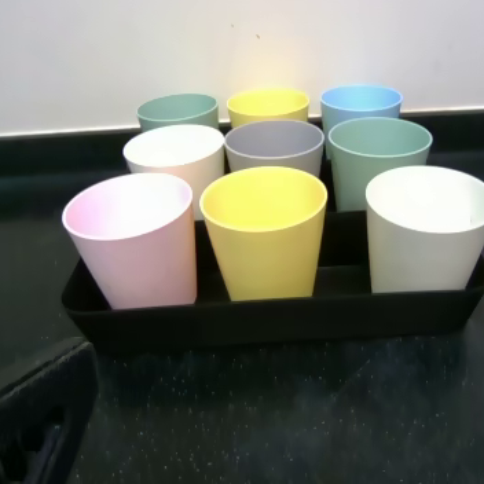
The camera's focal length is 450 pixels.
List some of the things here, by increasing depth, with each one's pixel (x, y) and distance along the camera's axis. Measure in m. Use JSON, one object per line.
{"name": "pink cup", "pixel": [134, 234], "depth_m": 0.308}
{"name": "yellow cup", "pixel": [264, 224], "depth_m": 0.310}
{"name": "white cup", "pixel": [194, 154], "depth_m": 0.366}
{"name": "gray cup", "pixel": [297, 145], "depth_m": 0.372}
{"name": "green cup", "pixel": [363, 149], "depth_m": 0.385}
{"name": "blue cup", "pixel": [345, 102], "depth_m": 0.430}
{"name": "yellow cup", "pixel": [259, 105], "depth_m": 0.442}
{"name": "green cup", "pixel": [200, 109], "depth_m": 0.454}

